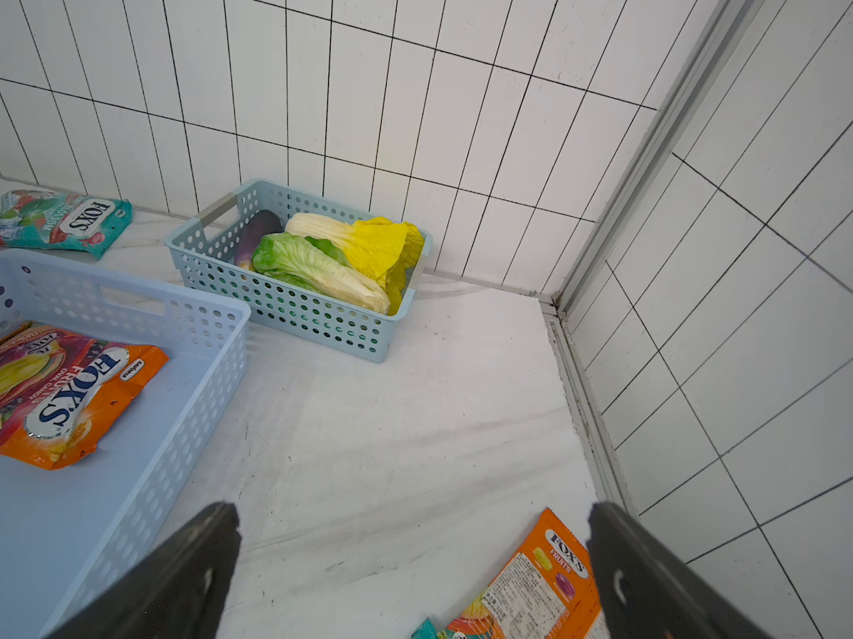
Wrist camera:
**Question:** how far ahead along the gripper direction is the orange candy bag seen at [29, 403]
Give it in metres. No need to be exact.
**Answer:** Approx. 0.18 m.

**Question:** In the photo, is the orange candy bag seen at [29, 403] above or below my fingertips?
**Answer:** In the photo, the orange candy bag seen at [29, 403] is above the fingertips.

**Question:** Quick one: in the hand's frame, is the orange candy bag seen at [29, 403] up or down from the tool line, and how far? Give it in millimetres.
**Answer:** You'd move 113 mm down.

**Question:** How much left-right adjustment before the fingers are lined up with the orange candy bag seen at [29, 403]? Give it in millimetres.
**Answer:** About 329 mm left, I think.

